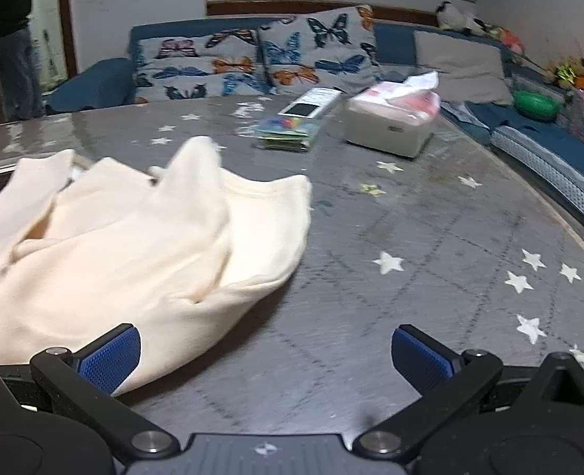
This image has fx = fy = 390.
Give the pixel coordinates of the tissue box.
Answer:
<392, 122>
How far into the scene is the blue sofa @ <580, 164>, counting from the camera?
Answer:
Estimated at 123.2 centimetres.
